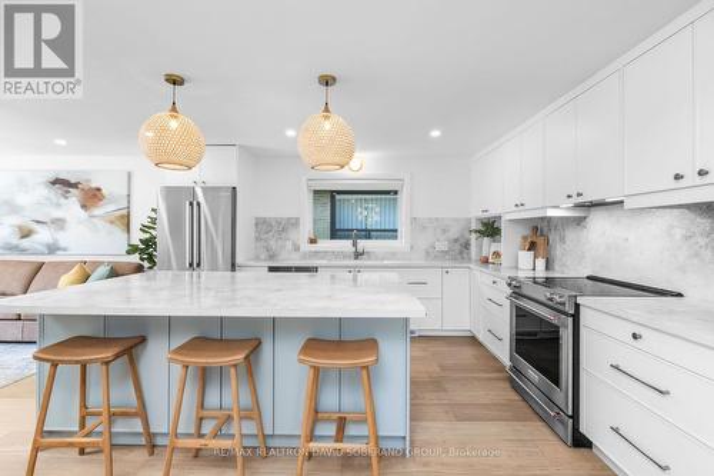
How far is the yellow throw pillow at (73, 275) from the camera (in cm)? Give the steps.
Opposite edges: (57, 288), (86, 265)
Physical span: about 40.7 cm
Span in the image = sqrt((86 - 57)^2 + (288 - 265)^2) = 37 px
Focal length: about 370 px
Depth = focal length * physical span / span in the image = 370 * 40.7 / 37 = 407.0 cm
